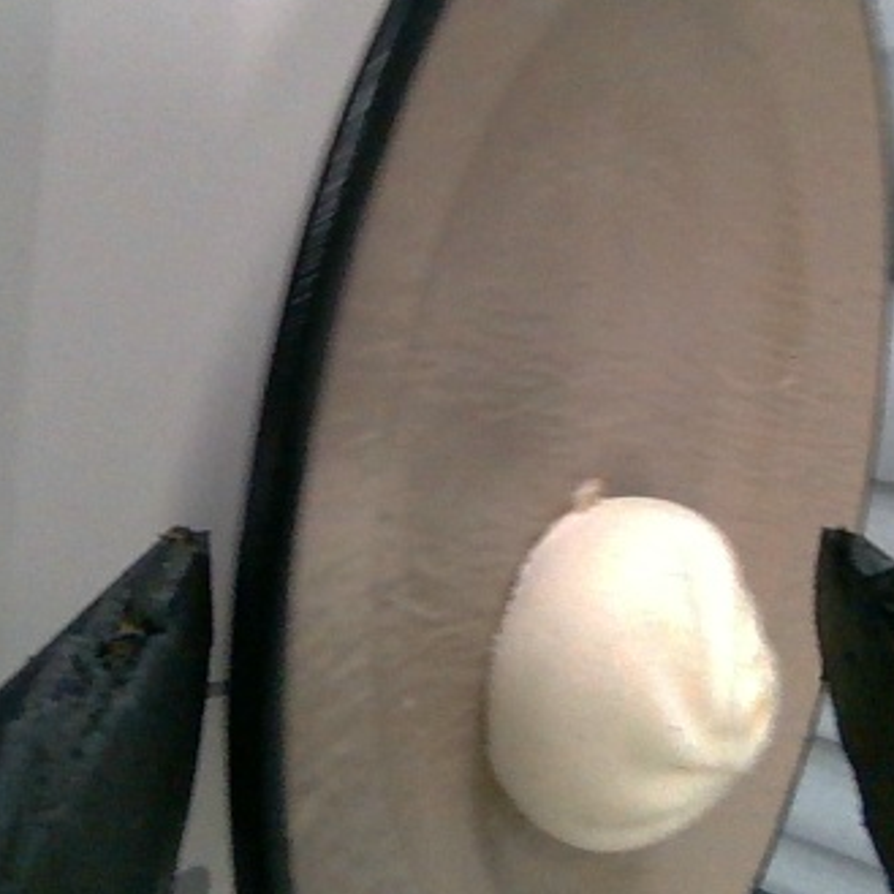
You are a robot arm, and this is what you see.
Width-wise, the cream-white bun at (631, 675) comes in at 5 centimetres.
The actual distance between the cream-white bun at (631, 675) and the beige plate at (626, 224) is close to 8 centimetres.
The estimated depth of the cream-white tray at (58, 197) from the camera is 12 centimetres.
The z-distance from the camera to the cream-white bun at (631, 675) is 16 centimetres.
